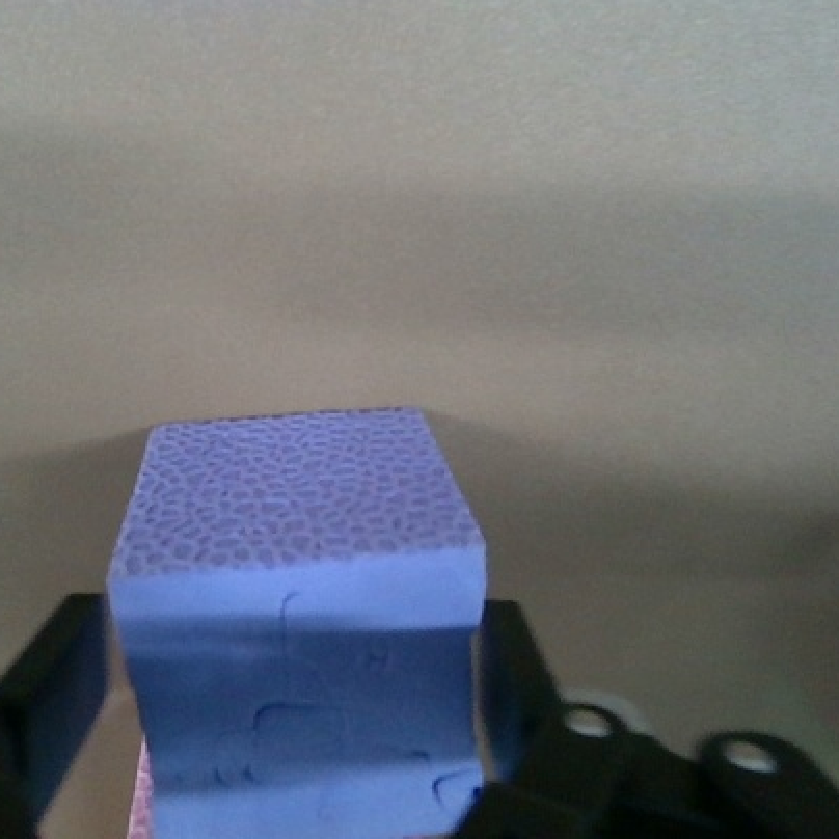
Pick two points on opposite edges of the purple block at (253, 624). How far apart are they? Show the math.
Physical size ≈ 5.6 cm
Opposite edges: (117, 624), (476, 624)
Size in the image = 476 - 117 = 359 px
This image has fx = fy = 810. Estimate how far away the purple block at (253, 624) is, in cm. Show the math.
Distance from the camera = focal length × physical size / size in the image = 810 × 5.6 / 359 = 12.6 cm
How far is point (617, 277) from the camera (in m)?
0.171
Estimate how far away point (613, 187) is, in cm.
16.5
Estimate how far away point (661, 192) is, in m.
0.166
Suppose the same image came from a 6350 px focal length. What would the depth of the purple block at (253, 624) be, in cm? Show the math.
Distance from the camera = focal length × physical size / size in the image = 6350 × 5.6 / 359 = 99.1 cm
